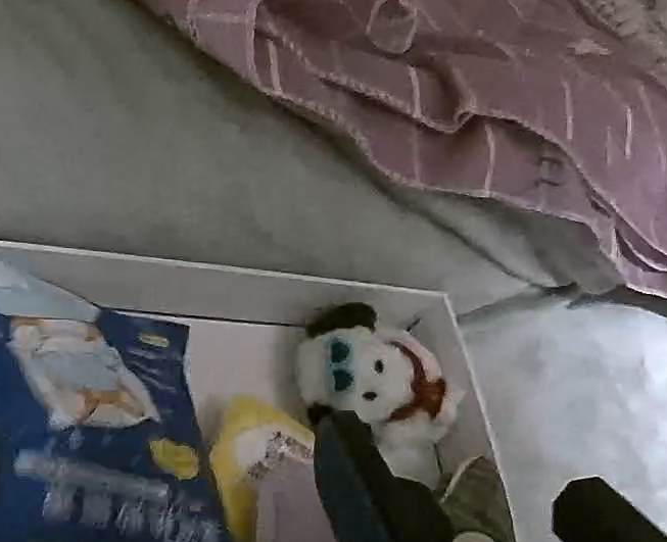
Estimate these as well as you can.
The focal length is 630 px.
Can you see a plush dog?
yes
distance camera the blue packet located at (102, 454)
about 0.177 m
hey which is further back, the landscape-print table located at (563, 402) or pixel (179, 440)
I can't tell, because I don't see any landscape-print table.
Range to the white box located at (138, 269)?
about 0.241 m
